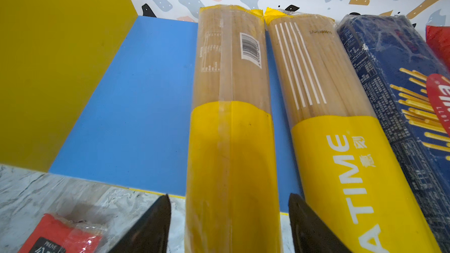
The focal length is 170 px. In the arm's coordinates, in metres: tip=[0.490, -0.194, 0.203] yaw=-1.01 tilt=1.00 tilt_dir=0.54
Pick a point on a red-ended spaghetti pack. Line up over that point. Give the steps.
Red-ended spaghetti pack: at (58, 235)
Going straight down, the gripper lands at: (228, 208)
Gap right in the picture ≈ -0.216 m
Gap up in the picture ≈ -0.020 m
Picture right, in the arm's axes = (cos(yaw), sin(yaw)) = (cos(-1.01), sin(-1.01)) = (0.532, -0.847)
Picture up, in the arm's axes = (-sin(yaw), cos(yaw)) = (0.847, 0.532)
Move = gap right * picture right + gap up * picture up = -0.216 * (0.532, -0.847) + (-0.020) * (0.847, 0.532) = (-0.132, 0.172) m
Target = tip + move = (0.490, -0.194) + (-0.132, 0.172) = (0.358, -0.022) m
Distance to move = sqrt((-0.132)^2 + 0.172^2) = 0.217 m
Lined up already (within 0.02 m)? 0.217 >= 0.02, so no
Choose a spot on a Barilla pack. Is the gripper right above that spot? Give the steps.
Barilla pack: at (424, 110)
Going straight down, the gripper lands at: (228, 208)
Gap right in the picture ≈ 0.156 m
Gap up in the picture ≈ 0.063 m
Picture right, in the arm's axes = (cos(yaw), sin(yaw)) = (cos(-1.01), sin(-1.01)) = (0.532, -0.847)
Picture up, in the arm's axes = (-sin(yaw), cos(yaw)) = (0.847, 0.532)
Move = gap right * picture right + gap up * picture up = 0.156 * (0.532, -0.847) + 0.063 * (0.847, 0.532) = (0.136, -0.099) m
Target = tip + move = (0.490, -0.194) + (0.136, -0.099) = (0.626, -0.293) m
Distance to move = sqrt(0.136^2 + (-0.099)^2) = 0.168 m
Lined up (within 0.02 m)? 0.168 >= 0.02, so no
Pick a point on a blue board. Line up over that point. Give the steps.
Blue board: at (125, 147)
Going straight down, the gripper lands at: (228, 208)
Gap right in the picture ≈ -0.093 m
Gap up in the picture ≈ 0.048 m
Picture right, in the arm's axes = (cos(yaw), sin(yaw)) = (cos(-1.01), sin(-1.01)) = (0.532, -0.847)
Picture up, in the arm's axes = (-sin(yaw), cos(yaw)) = (0.847, 0.532)
Move = gap right * picture right + gap up * picture up = -0.093 * (0.532, -0.847) + 0.048 * (0.847, 0.532) = (-0.009, 0.104) m
Target = tip + move = (0.490, -0.194) + (-0.009, 0.104) = (0.481, -0.090) m
Distance to move = sqrt((-0.009)^2 + 0.104^2) = 0.104 m
Lined up already (within 0.02 m)? 0.104 >= 0.02, so no
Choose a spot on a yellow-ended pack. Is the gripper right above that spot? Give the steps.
Yellow-ended pack: at (357, 192)
Going straight down, the gripper lands at: (228, 208)
Gap right in the picture ≈ 0.084 m
Gap up in the picture ≈ 0.008 m
Picture right, in the arm's axes = (cos(yaw), sin(yaw)) = (cos(-1.01), sin(-1.01)) = (0.532, -0.847)
Picture up, in the arm's axes = (-sin(yaw), cos(yaw)) = (0.847, 0.532)
Move = gap right * picture right + gap up * picture up = 0.084 * (0.532, -0.847) + 0.008 * (0.847, 0.532) = (0.051, -0.067) m
Target = tip + move = (0.490, -0.194) + (0.051, -0.067) = (0.541, -0.261) m
Distance to move = sqrt(0.051^2 + (-0.067)^2) = 0.084 m
Lined up (within 0.02 m)? 0.084 >= 0.02, so no
